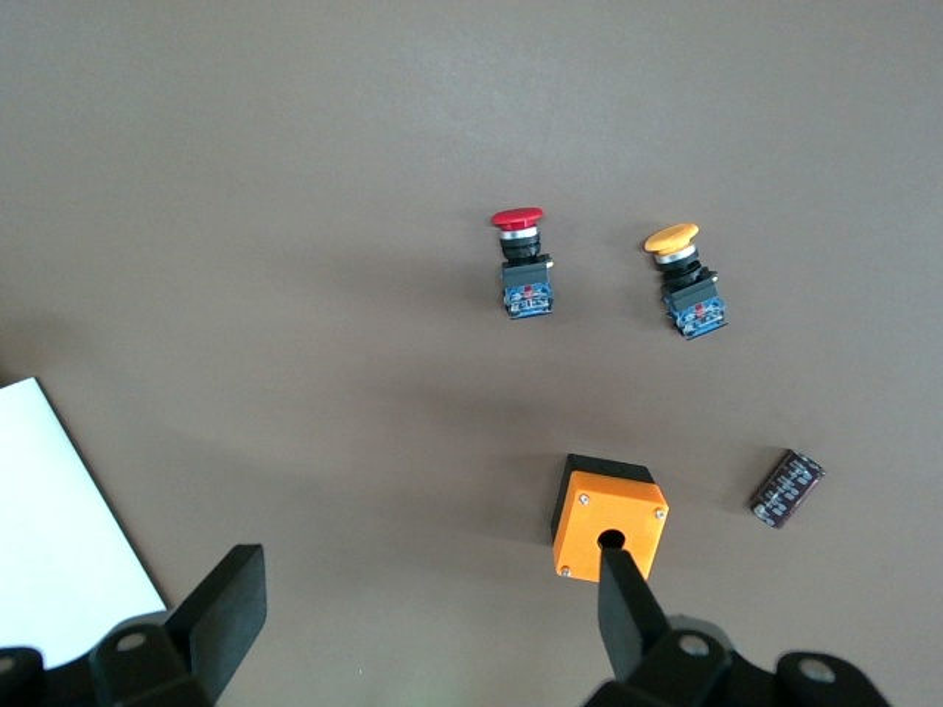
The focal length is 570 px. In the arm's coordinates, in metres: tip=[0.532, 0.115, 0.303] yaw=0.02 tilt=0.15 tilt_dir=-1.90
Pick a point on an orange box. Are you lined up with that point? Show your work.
Orange box: pixel (607, 525)
Where the gripper would land: (477, 332)
Gap right in the image ≈ 0.101 m
Gap up in the image ≈ -0.140 m
Image right, in the arm's axes = (cos(yaw), sin(yaw)) = (cos(0.02), sin(0.02)) = (1.000, 0.020)
Image up, in the arm's axes = (-sin(yaw), cos(yaw)) = (-0.020, 1.000)
Move = gap right × image right + gap up × image up = 0.101 × (1.000, 0.020) + (-0.140) × (-0.020, 1.000) = (0.104, -0.138) m
Target = tip + move = (0.532, 0.115) + (0.104, -0.138) = (0.636, -0.023) m
Length of the move = √(0.104² + (-0.138)²) = 0.173 m
Lined up (within 0.02 m)? 0.173 ≥ 0.02, so no
